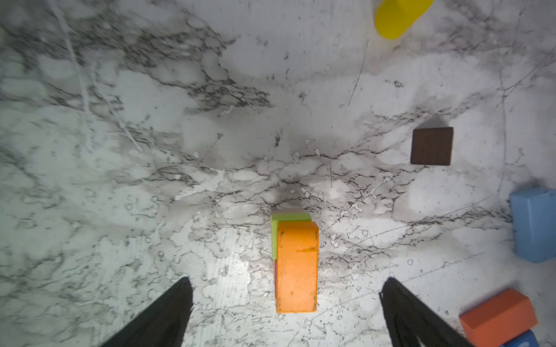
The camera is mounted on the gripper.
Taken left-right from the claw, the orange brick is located 0.009 meters to the right.
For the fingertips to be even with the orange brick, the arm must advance 0.032 meters.
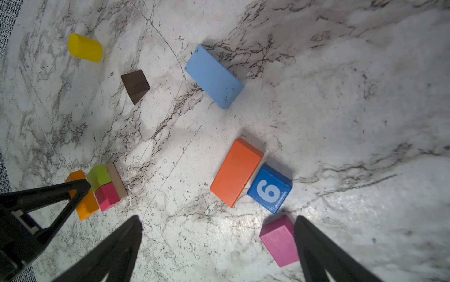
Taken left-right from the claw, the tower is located 0.166 meters to the left.
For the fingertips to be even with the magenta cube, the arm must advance 0.026 meters.
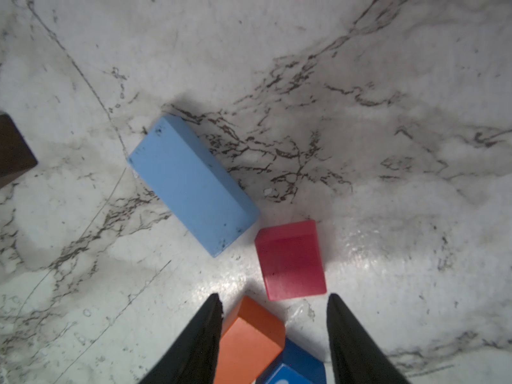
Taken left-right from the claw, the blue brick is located 0.037 meters to the left.
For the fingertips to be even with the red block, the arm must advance 0.013 meters.
